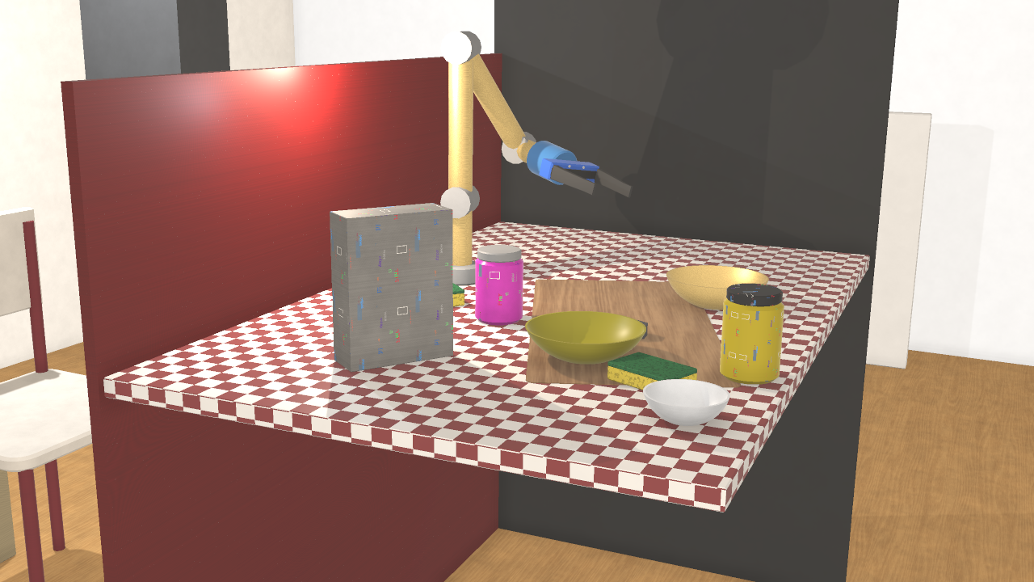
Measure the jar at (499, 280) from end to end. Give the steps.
True size ≈ 12.7 cm
Edge pixels: (499, 245), (499, 324)
Size in pixels = 324 - 245 = 79 px
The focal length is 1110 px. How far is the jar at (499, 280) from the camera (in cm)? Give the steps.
Depth = focal length * true size / size in pixels = 1110 * 12.7 / 79 = 178.4 cm
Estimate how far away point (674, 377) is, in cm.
145.4
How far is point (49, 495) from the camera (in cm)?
268.8
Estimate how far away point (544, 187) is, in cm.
261.0
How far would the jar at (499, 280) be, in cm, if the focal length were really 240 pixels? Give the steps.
Depth = focal length * true size / size in pixels = 240 * 12.7 / 79 = 38.6 cm
